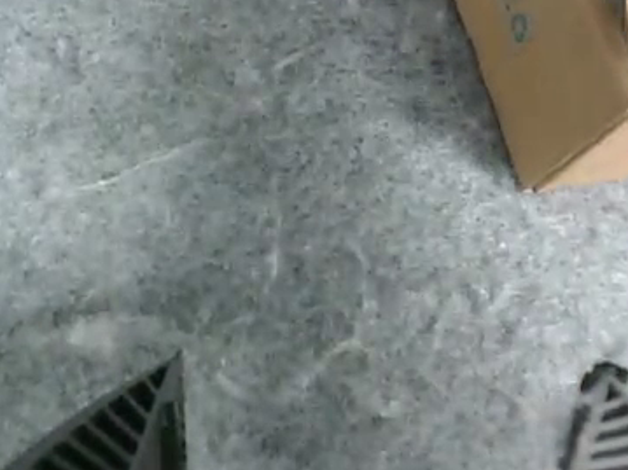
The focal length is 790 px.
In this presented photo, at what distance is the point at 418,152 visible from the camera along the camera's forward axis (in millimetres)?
224

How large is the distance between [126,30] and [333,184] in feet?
0.235

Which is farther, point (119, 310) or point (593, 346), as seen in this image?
point (593, 346)

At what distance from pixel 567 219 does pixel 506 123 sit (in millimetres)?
32

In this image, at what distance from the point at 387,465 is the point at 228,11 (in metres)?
0.132

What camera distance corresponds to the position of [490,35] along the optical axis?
229mm

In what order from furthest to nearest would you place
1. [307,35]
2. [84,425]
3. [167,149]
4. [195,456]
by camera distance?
[307,35] > [167,149] > [195,456] > [84,425]

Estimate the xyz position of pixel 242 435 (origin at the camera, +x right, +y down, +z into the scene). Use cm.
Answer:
(-1.7, 4.8, 18.8)

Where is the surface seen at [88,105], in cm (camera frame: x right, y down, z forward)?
(-6.0, -3.5, 20.8)

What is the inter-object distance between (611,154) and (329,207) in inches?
2.81

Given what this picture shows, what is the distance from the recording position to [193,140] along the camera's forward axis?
21.1cm

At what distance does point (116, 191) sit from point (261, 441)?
0.240 feet

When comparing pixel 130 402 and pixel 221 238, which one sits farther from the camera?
pixel 221 238

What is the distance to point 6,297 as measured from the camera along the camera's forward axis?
0.610ft

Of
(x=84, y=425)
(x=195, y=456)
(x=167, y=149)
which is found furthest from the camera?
(x=167, y=149)

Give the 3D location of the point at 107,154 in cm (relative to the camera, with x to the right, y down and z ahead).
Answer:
(-5.4, -2.1, 20.4)

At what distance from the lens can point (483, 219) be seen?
22.2 centimetres

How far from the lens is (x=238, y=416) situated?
189 mm

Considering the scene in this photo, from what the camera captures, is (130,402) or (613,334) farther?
(613,334)

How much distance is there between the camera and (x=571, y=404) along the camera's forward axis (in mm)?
209

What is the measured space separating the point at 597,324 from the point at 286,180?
9.1 centimetres

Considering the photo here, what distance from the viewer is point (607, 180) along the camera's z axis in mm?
233

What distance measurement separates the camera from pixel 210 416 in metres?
0.187
